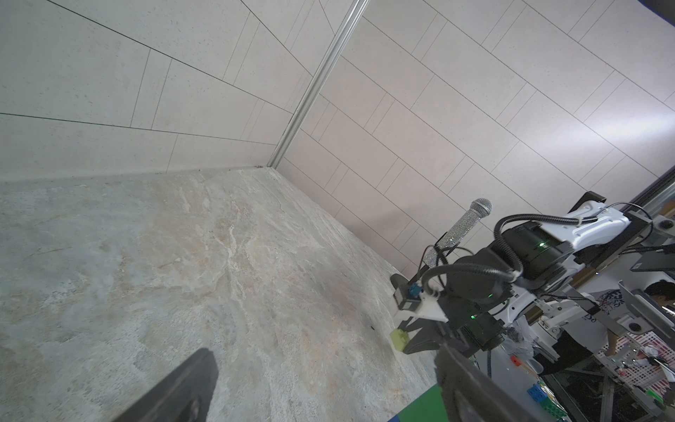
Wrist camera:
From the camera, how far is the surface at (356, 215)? Estimated at 89.4 cm.
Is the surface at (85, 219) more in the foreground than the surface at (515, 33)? Yes.
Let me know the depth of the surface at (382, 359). Maybe 43.3 cm.
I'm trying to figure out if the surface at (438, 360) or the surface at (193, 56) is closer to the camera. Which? The surface at (438, 360) is nearer the lens.
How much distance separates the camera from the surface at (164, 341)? 25.5 cm or so.
